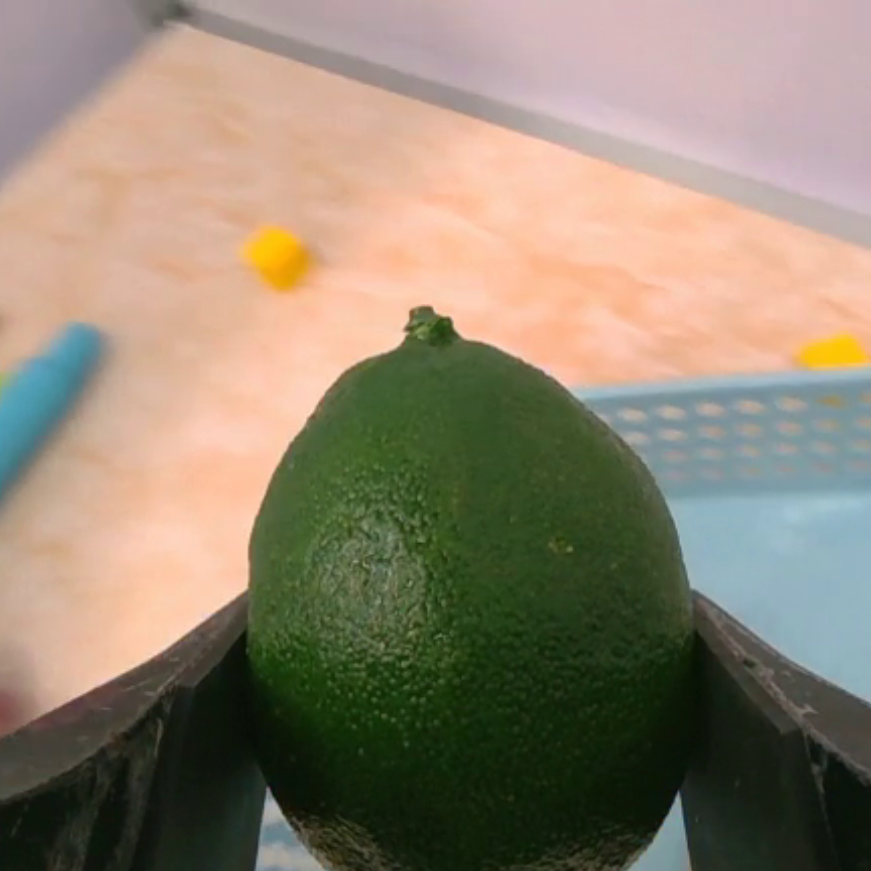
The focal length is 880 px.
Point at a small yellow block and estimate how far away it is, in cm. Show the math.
Pixel: (273, 251)
Edges: (254, 233), (300, 278)
Size in pixels = √((300 - 254)² + (278 - 233)²) = 64 px
True size ≈ 3.6 cm
Depth = focal length · true size / size in pixels = 880 · 3.6 / 64 = 49.5 cm
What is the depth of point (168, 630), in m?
0.43
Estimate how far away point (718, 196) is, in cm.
48.4
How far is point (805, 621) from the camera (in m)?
0.36
